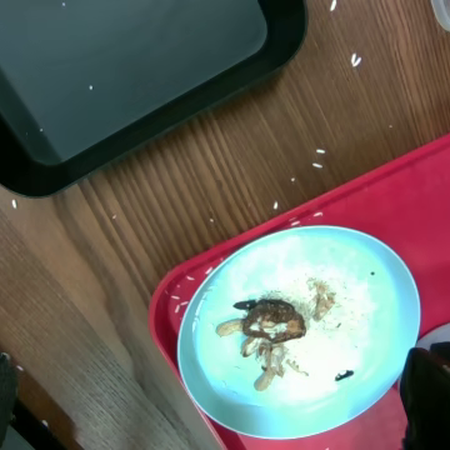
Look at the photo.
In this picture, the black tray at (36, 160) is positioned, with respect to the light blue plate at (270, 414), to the left.
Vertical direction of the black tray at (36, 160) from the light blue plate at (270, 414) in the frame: up
